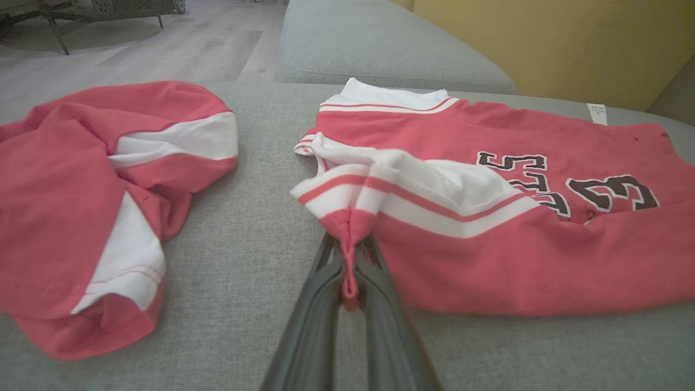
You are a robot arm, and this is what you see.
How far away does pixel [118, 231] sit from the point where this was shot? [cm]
approx. 13.3 cm
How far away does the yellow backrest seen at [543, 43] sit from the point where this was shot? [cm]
approx. 56.2 cm
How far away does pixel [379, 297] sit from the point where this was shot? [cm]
approx. 6.9 cm
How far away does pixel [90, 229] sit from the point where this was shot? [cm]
approx. 12.7 cm
